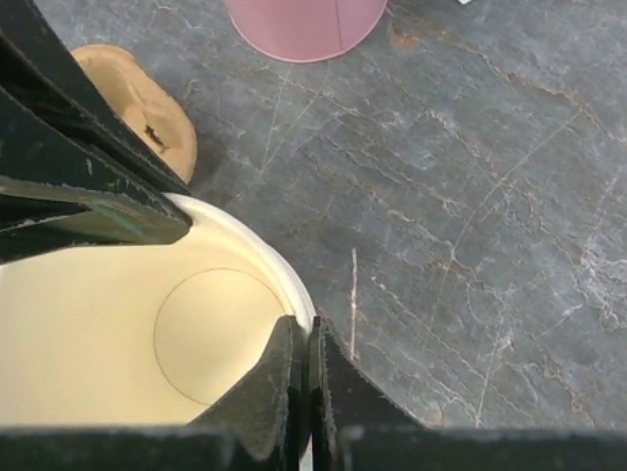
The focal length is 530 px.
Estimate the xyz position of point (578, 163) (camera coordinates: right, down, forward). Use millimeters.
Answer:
(156, -42, 311)

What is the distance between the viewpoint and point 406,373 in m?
0.305

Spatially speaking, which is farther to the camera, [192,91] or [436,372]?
[192,91]

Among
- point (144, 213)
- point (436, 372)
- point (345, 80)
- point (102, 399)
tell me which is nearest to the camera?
point (144, 213)

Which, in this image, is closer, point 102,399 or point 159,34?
point 102,399

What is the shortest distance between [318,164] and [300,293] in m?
0.200

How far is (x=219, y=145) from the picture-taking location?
338 millimetres

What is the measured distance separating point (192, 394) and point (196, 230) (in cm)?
9.2

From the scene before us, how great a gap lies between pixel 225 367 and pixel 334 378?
13.3cm

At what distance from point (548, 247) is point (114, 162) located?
0.264m

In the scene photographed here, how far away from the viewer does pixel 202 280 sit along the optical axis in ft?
0.703

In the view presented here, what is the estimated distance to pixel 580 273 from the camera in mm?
302

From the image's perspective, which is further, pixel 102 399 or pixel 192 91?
pixel 192 91

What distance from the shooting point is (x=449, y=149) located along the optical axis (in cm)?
32.1

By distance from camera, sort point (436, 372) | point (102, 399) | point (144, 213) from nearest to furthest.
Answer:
point (144, 213), point (102, 399), point (436, 372)

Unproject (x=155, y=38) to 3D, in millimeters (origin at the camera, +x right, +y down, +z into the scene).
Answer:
(-104, -129, 354)

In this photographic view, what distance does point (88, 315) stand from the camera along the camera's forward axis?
0.172m

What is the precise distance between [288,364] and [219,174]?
0.243 m

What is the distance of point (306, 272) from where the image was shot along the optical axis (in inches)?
12.61

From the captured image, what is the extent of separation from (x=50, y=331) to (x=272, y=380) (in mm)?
94

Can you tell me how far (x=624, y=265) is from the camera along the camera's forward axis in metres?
0.300

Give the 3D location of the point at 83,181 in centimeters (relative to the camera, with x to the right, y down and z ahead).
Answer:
(-4.3, -1.0, 9.9)

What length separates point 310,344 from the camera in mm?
126
